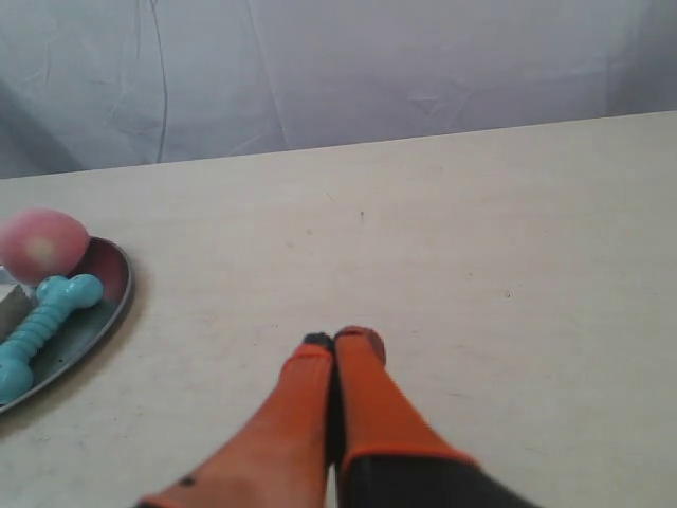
Question: Depth of the plate at 111,286 from the viewer?
Answer: 0.489 metres

Question: Now determine: the surface at 199,333 or the surface at 142,197, which is farther from the camera?
Answer: the surface at 142,197

Question: Tell which is farther away: the surface at 414,311 or the surface at 237,95.
Answer: the surface at 237,95

